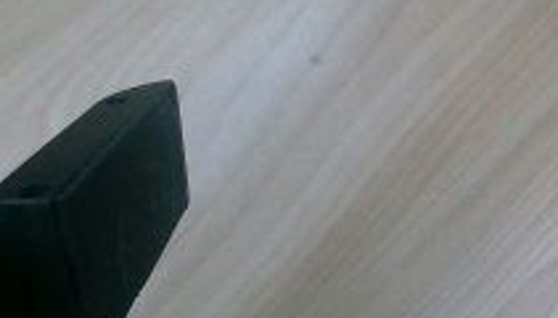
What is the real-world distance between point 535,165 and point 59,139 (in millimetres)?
163

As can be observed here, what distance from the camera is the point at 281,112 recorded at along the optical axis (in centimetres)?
20.5

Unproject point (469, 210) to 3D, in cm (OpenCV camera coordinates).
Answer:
(6.5, 1.8, 19.0)

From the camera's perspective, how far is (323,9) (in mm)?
220

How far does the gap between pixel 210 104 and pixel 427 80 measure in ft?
0.260

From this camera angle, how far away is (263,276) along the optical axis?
185mm

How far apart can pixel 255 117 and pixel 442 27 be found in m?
0.082

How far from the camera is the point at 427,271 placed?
0.602 feet

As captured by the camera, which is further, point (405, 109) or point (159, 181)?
point (405, 109)

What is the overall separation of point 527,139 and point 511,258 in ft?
0.148

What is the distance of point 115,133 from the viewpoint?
0.085 m

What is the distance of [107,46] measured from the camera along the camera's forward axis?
8.52 inches

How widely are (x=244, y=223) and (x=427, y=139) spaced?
0.228ft

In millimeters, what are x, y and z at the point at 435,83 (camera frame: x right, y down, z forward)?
(58, -28, 208)

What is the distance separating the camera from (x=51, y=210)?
0.233ft

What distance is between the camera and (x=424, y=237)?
0.188 m

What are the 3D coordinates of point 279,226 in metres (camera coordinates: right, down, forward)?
(0.001, 0.022, 0.191)

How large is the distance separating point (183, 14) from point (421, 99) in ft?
0.310

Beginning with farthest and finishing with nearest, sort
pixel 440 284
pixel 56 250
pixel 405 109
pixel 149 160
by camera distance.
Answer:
pixel 405 109 > pixel 440 284 > pixel 149 160 > pixel 56 250

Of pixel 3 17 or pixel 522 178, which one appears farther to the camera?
pixel 3 17

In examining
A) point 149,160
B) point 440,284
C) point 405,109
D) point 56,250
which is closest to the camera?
point 56,250

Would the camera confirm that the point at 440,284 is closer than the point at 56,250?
No

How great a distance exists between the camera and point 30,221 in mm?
72
